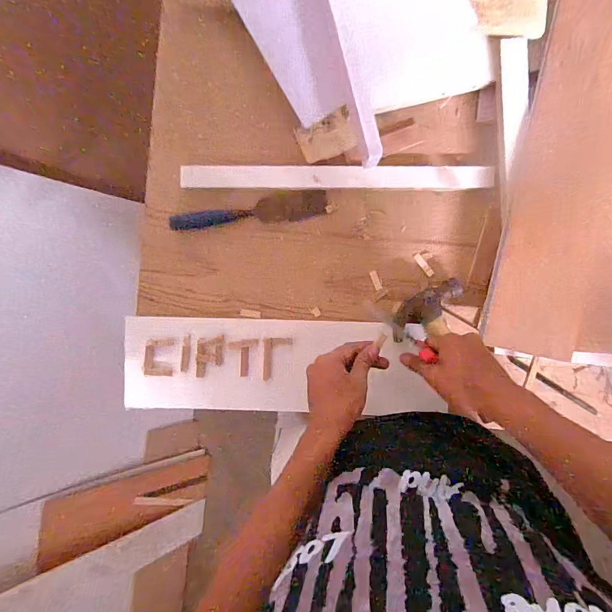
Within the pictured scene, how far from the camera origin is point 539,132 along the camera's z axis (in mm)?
522

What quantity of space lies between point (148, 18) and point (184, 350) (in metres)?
0.50

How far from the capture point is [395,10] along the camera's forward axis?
1.522 ft

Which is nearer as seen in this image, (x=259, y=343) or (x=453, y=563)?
(x=453, y=563)

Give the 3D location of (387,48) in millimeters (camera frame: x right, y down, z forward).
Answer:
(104, -330, 466)

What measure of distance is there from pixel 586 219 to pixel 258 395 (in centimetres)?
55.2

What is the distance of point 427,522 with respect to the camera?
0.30 meters

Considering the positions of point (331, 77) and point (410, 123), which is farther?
point (410, 123)

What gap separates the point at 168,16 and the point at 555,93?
57.7 centimetres

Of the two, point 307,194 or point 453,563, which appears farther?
point 307,194

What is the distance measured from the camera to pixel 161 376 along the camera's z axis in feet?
1.94

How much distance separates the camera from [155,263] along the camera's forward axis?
1.982ft

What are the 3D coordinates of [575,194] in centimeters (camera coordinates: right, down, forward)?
(38.5, -16.0, 51.9)

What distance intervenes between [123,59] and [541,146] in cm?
61.8

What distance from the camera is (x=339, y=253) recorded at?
595 millimetres

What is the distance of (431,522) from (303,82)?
54.2cm

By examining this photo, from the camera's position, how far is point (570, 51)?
0.50 meters

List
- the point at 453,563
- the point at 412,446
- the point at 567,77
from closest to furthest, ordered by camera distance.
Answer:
the point at 453,563
the point at 412,446
the point at 567,77

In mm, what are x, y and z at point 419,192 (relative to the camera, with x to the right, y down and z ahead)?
(175, -176, 564)

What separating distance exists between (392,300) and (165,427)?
409 mm

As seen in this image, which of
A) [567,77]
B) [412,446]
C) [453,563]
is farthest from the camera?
[567,77]

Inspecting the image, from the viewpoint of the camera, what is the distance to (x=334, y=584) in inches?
10.43

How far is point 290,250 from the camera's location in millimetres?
596
